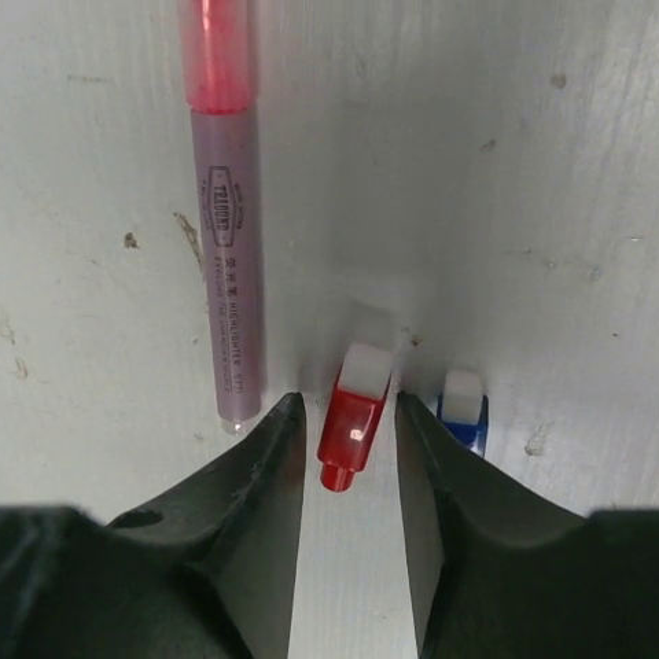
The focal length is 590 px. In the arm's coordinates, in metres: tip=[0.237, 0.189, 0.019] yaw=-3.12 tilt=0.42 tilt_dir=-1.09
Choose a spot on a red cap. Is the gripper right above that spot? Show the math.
Red cap: pixel (354, 419)
Where the gripper would land: (353, 405)
Error right in the picture ~ 0.001 m
Error up in the picture ~ 0.000 m
Picture right, in the arm's axes = (cos(yaw), sin(yaw)) = (cos(-3.12), sin(-3.12)) = (-1.000, -0.022)
Picture up, in the arm's axes = (-sin(yaw), cos(yaw)) = (0.022, -1.000)
Move = error right * picture right + error up * picture up = 0.001 * (-1.000, -0.022) + 0.000 * (0.022, -1.000) = (-0.001, 0.000) m
New position = tip + move = (0.237, 0.189) + (-0.001, 0.000) = (0.236, 0.189) m
Distance to move = sqrt((-0.001)**2 + 0.000**2) = 0.001 m
Lined up (within 0.02 m)? 0.001 < 0.02, so yes
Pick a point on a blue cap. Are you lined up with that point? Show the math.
Blue cap: pixel (463, 407)
Where the gripper would land: (353, 405)
Error right in the picture ~ 0.027 m
Error up in the picture ~ 0.004 m
Picture right, in the arm's axes = (cos(yaw), sin(yaw)) = (cos(-3.12), sin(-3.12)) = (-1.000, -0.022)
Picture up, in the arm's axes = (-sin(yaw), cos(yaw)) = (0.022, -1.000)
Move = error right * picture right + error up * picture up = 0.027 * (-1.000, -0.022) + 0.004 * (0.022, -1.000) = (-0.027, -0.005) m
New position = tip + move = (0.237, 0.189) + (-0.027, -0.005) = (0.210, 0.184) m
Distance to move = sqrt((-0.027)**2 + (-0.005)**2) = 0.027 m
Lined up (within 0.02 m)? 0.027 >= 0.02, so no
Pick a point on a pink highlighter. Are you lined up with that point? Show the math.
Pink highlighter: pixel (227, 234)
Where the gripper would land: (353, 405)
Error right in the picture ~ -0.027 m
Error up in the picture ~ 0.045 m
Picture right, in the arm's axes = (cos(yaw), sin(yaw)) = (cos(-3.12), sin(-3.12)) = (-1.000, -0.022)
Picture up, in the arm's axes = (-sin(yaw), cos(yaw)) = (0.022, -1.000)
Move = error right * picture right + error up * picture up = -0.027 * (-1.000, -0.022) + 0.045 * (0.022, -1.000) = (0.028, -0.044) m
New position = tip + move = (0.237, 0.189) + (0.028, -0.044) = (0.265, 0.145) m
Distance to move = sqrt(0.028**2 + (-0.044)**2) = 0.052 m
Lined up (within 0.02 m)? 0.052 >= 0.02, so no
